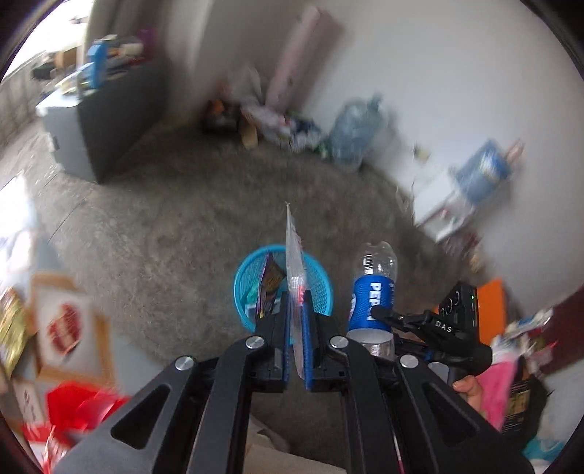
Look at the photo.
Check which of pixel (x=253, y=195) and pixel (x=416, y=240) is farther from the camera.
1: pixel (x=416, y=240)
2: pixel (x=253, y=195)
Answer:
1: pixel (x=416, y=240)
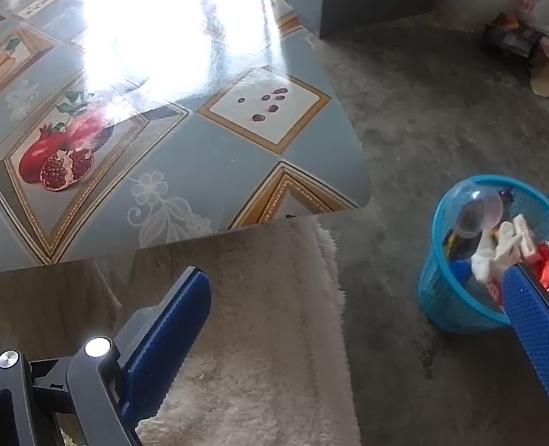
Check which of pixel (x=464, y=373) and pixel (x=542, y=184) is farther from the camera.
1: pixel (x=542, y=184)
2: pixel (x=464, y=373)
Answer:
1: pixel (x=542, y=184)
